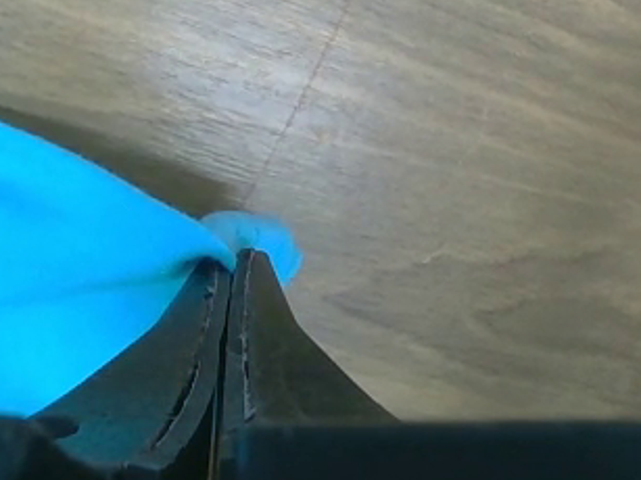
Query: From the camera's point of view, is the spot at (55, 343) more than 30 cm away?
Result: No.
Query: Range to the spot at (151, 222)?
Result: 17.3 cm.
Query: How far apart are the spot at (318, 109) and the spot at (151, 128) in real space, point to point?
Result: 3.9 cm.
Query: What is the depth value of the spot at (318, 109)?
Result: 19.1 cm.
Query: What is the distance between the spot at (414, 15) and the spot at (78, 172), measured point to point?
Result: 8.5 cm.
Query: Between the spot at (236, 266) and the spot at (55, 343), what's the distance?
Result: 5.9 cm.
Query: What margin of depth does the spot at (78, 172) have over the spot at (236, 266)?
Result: 3.0 cm.
